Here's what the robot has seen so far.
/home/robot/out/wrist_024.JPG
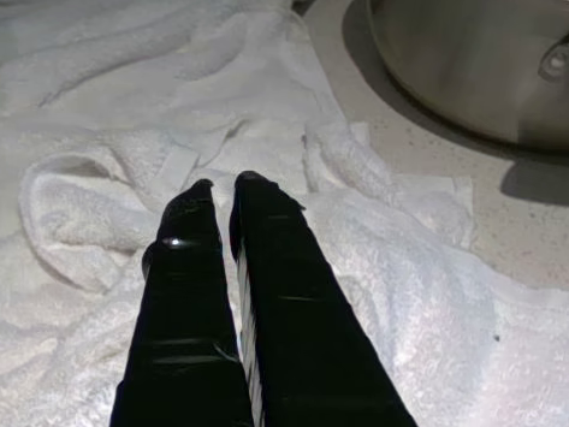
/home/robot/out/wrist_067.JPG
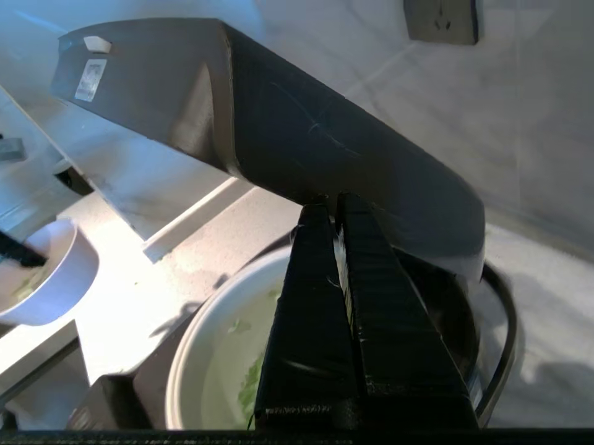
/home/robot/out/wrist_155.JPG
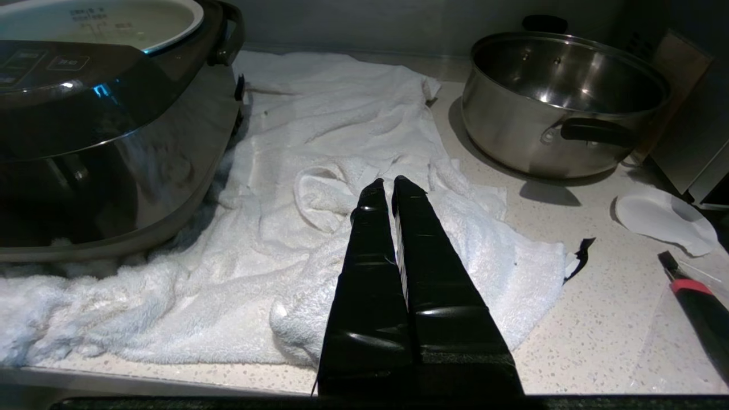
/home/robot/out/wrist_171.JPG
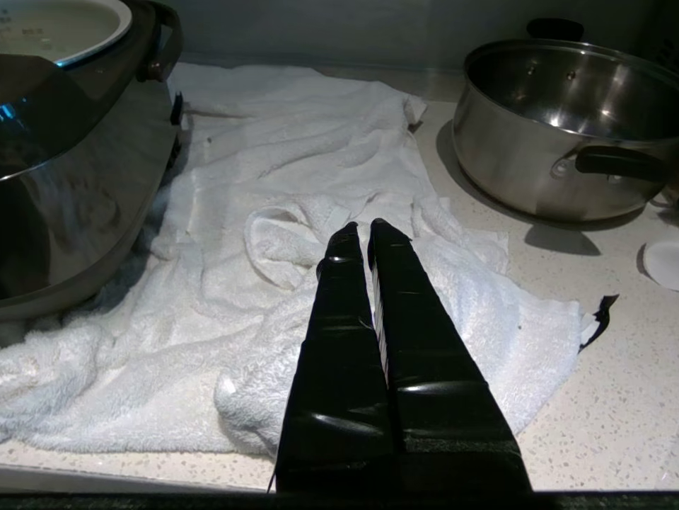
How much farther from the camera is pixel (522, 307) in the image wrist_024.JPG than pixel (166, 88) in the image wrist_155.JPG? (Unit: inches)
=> 4.3 in
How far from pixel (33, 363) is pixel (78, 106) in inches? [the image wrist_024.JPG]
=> 8.6 in
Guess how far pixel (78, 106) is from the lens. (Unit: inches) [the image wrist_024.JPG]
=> 19.9 in
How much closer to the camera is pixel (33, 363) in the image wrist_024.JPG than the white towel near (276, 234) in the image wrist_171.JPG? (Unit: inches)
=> 3.5 in
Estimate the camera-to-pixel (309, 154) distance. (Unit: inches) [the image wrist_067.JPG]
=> 5.1 in
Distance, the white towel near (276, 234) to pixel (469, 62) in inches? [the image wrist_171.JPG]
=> 12.1 in
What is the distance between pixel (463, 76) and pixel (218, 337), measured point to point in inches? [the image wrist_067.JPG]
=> 15.4 in
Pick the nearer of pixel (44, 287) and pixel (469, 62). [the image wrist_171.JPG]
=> pixel (44, 287)
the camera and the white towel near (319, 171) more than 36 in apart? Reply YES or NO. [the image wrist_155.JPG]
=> NO
